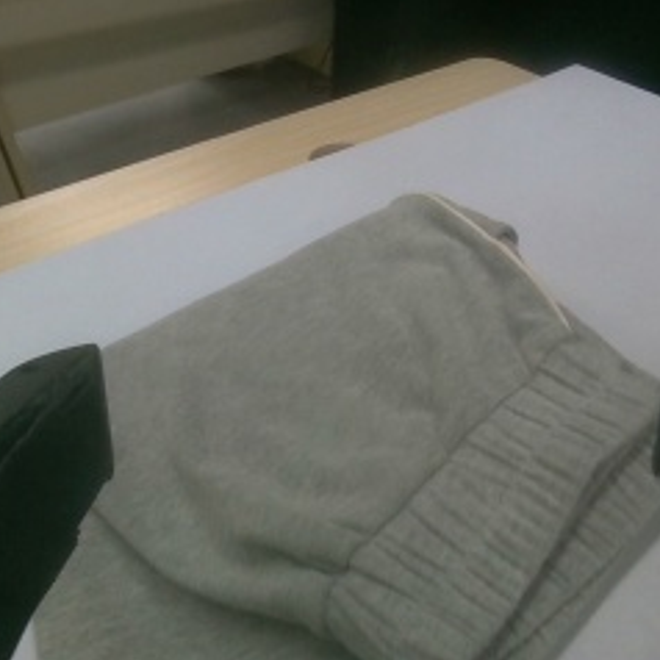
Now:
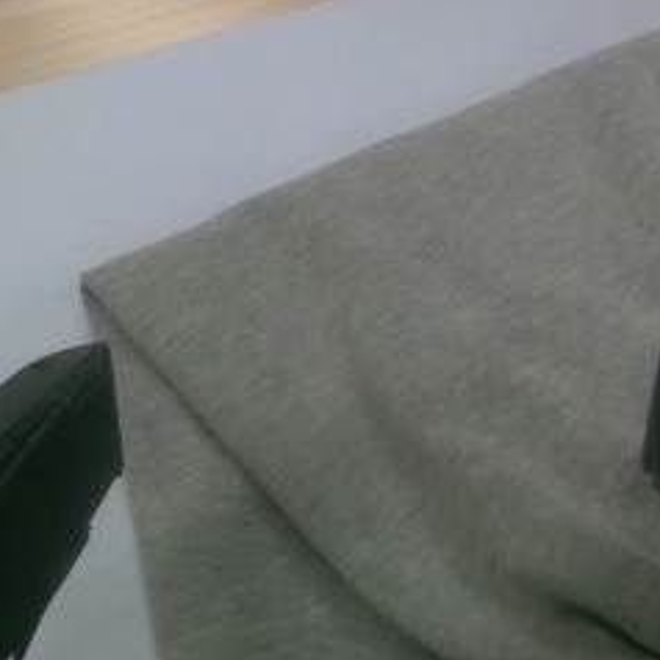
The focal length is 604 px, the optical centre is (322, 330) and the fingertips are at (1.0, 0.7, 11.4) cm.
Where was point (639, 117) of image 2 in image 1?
[355, 267]
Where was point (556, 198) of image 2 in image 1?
[303, 323]
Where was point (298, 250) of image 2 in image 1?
[137, 374]
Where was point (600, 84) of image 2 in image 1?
[336, 249]
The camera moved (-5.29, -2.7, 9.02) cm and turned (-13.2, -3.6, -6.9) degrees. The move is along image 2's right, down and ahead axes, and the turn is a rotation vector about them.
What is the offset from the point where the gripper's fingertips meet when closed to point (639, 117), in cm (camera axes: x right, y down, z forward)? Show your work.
Match in image 1: (355, 267)
Lens distortion: small
With the camera's turn undone = (355, 267) rotated by (13.2, 3.6, 6.9) degrees = (413, 127)
Parallax in x = 413 - 639 = -226 px
Pixels from centre = 413 - 322 = 91 px
Depth = (focal length * move right - pixels from centre * move ahead) / parallax = (604 * (-5.29) - 91 * 9.02) / (-226) = (-3195.16 - 820.82) / (-226) = -4015.98 / (-226) = 17.8 cm
Right of the camera = (x - centre x) * depth / focal length = (639 - 322) * 17.8 / 604 = 9.3 cm
Down from the camera = (y - centre y) * depth / focal length = (117 - 330) * 17.8 / 604 = -6.3 cm
From the fingertips = (right, down, depth) - fingertips = (9.3, -6.3, 17.8) - (1.0, 0.7, 11.4) = (8.3, -7.0, 6.4) cm
If I closed now, would that point be between the fingertips? no
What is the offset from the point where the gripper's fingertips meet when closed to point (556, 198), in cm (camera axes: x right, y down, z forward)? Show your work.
Match in image 1: (303, 323)
Lens distortion: small
With the camera's turn undone = (303, 323) rotated by (13.2, 3.6, 6.9) degrees = (351, 181)
Parallax in x = 351 - 556 = -205 px
Pixels from centre = 351 - 322 = 29 px
Depth = (focal length * move right - pixels from centre * move ahead) / parallax = (604 * (-5.29) - 29 * 9.02) / (-205) = (-3195.16 - 261.58) / (-205) = -3456.74 / (-205) = 16.9 cm
Right of the camera = (x - centre x) * depth / focal length = (556 - 322) * 16.9 / 604 = 6.5 cm
Down from the camera = (y - centre y) * depth / focal length = (198 - 330) * 16.9 / 604 = -3.7 cm
From the fingertips = (right, down, depth) - fingertips = (6.5, -3.7, 16.9) - (1.0, 0.7, 11.4) = (5.5, -4.4, 5.5) cm
If I closed now, would that point be between the fingertips? no
